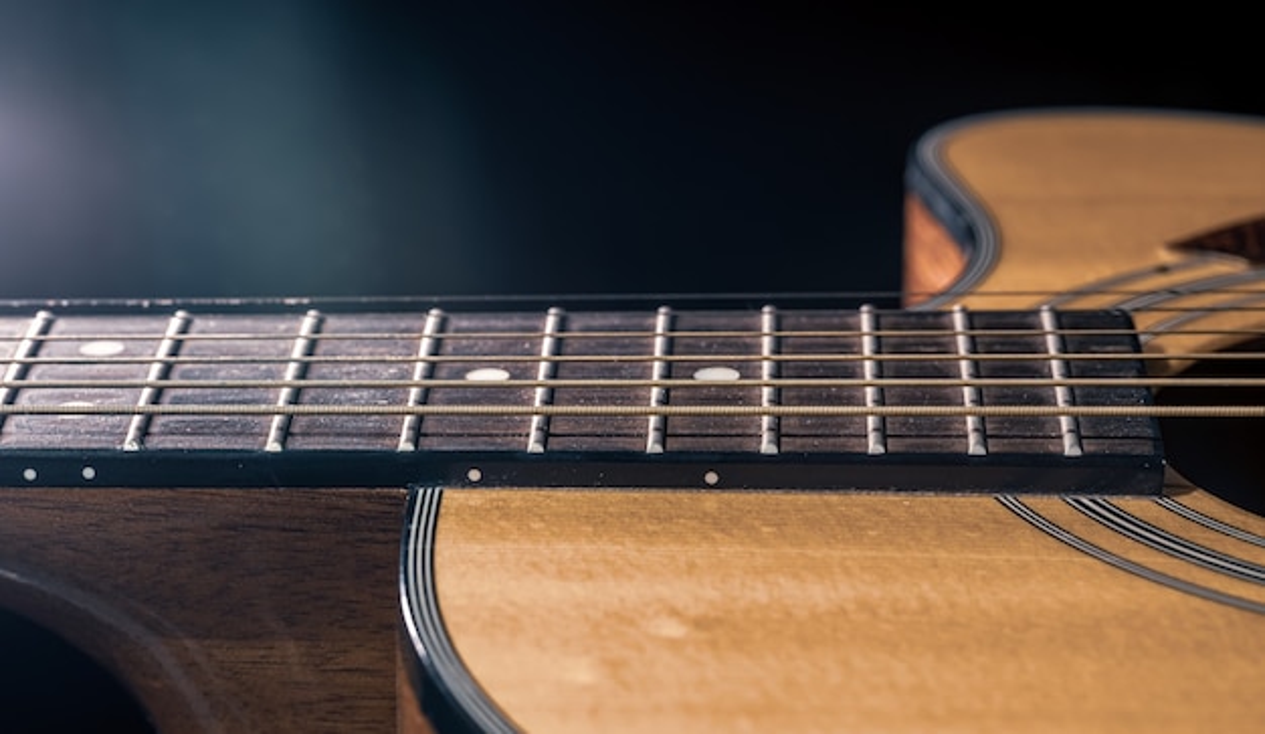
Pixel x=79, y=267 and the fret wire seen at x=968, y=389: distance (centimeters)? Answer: 22.4
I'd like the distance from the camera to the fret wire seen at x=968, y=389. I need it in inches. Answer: 12.4
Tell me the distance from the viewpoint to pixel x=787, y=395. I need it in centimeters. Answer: 31.4
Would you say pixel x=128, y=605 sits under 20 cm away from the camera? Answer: no
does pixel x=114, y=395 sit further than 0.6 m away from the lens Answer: no
